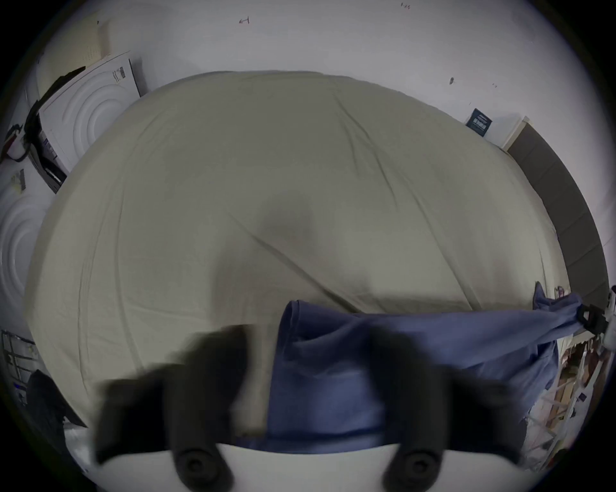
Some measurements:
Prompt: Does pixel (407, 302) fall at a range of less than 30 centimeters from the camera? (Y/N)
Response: Y

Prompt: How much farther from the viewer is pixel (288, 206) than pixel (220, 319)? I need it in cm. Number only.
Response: 4.5

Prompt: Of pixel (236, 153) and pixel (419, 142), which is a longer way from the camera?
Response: pixel (419, 142)

